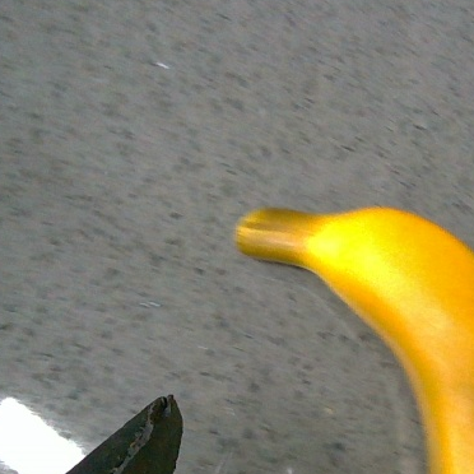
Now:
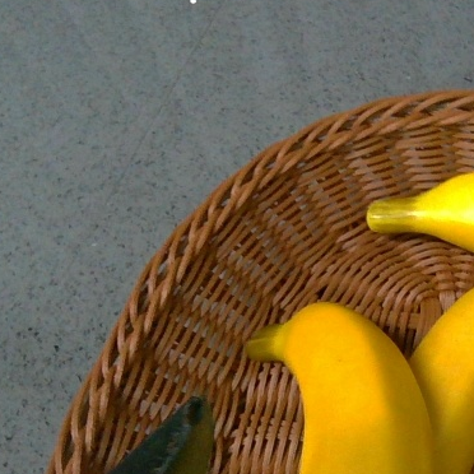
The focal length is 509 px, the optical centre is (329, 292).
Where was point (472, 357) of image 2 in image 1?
out of view
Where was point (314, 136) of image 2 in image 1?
out of view
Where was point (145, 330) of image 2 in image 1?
out of view
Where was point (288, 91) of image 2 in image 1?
out of view
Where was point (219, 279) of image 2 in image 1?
out of view
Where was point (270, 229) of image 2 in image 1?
out of view
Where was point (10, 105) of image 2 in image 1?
[268, 64]
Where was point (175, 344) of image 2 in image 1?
out of view
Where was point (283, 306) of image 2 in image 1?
out of view
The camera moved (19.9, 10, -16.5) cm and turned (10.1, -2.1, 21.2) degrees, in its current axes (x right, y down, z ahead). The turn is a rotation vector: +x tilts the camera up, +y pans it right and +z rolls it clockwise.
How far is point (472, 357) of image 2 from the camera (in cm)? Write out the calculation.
In image 1: out of view, so can't triangulate
Depth ≈ 19.3 cm
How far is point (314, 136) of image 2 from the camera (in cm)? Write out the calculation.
In image 1: out of view, so can't triangulate
Depth ≈ 23.1 cm
